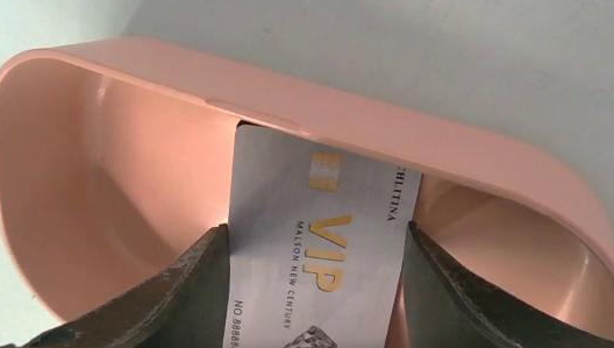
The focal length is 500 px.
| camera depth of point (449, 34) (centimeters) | 13.2 |
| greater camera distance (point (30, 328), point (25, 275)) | point (30, 328) |
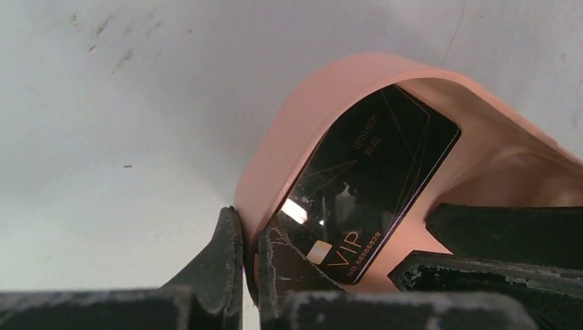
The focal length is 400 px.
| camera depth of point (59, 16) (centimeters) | 14.0 |
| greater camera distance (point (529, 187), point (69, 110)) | point (529, 187) |
